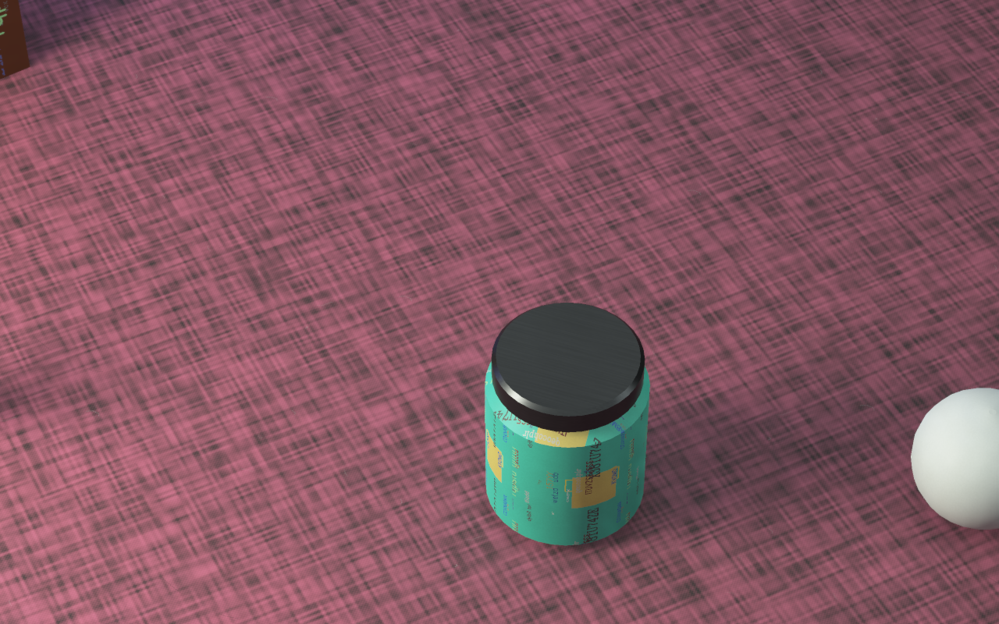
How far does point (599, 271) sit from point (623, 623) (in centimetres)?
22.6

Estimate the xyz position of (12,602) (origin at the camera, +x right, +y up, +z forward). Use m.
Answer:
(-0.226, -0.135, 1.219)

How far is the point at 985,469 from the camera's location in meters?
1.201

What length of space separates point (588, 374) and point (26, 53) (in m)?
0.449

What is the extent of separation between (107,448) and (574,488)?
0.240 metres

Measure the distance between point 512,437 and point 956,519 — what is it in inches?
8.38

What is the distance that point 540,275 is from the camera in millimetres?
1363

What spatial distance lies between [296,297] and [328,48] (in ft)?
0.637

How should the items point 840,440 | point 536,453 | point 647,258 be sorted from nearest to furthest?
point 536,453, point 840,440, point 647,258

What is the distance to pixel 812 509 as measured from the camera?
125.6 centimetres

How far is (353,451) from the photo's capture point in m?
1.281

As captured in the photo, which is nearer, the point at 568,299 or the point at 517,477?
the point at 517,477

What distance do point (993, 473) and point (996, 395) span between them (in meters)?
0.041

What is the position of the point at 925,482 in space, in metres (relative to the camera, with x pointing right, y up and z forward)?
(0.198, -0.079, 1.222)

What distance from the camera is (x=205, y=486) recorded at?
1.267m

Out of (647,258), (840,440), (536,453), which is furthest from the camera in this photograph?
(647,258)

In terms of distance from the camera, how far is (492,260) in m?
1.370

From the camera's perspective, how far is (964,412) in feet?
3.980

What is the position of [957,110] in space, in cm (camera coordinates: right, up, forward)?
(25.3, 11.1, 144.9)

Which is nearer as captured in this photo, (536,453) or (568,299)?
(536,453)

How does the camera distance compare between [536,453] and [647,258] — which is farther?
[647,258]

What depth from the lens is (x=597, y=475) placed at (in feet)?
3.937

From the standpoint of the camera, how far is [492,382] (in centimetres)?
119.7
